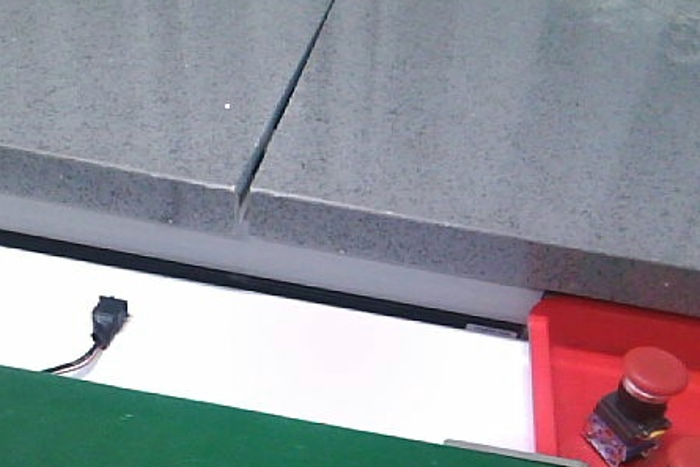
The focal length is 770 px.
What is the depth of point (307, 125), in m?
0.60
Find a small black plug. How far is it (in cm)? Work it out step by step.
Position in the image: (112, 310)
Edges: (96, 342), (117, 300)
Span in pixels = √((117 - 96)² + (342 - 300)²) = 47 px
Real span ≈ 3.5 cm
Depth = focal length · real span / span in pixels = 770 · 3.5 / 47 = 57.3 cm
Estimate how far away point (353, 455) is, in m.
0.40
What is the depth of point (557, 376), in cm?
55.5
